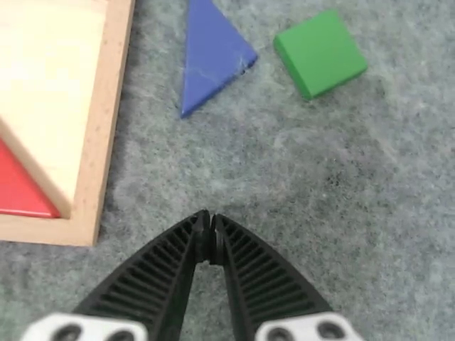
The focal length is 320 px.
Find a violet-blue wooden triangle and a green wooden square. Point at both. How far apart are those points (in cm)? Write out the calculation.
Violet-blue wooden triangle: pixel (210, 52), depth ≈ 15.6 cm
Green wooden square: pixel (320, 51), depth ≈ 16.5 cm
Difference in the image plane ≈ 5.6 cm
Depth difference = 16.5 − 15.6 = 0.9 cm
Total distance = √(difference in the image plane² + depth difference²) = √(5.6² + 0.9²) = 5.7 cm
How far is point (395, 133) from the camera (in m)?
0.17
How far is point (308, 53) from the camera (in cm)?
16.4
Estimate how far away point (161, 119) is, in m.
0.15
